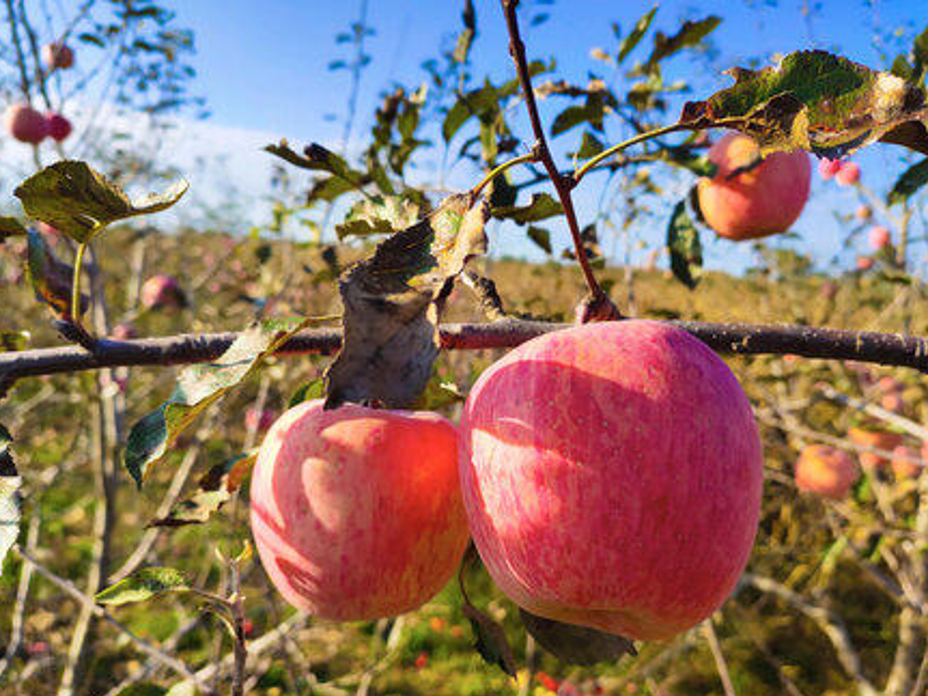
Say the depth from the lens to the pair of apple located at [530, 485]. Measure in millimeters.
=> approximately 272 mm
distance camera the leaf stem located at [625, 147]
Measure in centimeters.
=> approximately 28.9 cm
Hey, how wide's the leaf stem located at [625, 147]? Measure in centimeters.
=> approximately 0.2 cm
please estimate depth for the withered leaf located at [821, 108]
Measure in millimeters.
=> approximately 261 mm
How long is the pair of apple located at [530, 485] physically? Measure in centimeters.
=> approximately 14.6 cm
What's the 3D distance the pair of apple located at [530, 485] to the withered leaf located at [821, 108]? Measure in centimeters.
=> approximately 12.9 cm
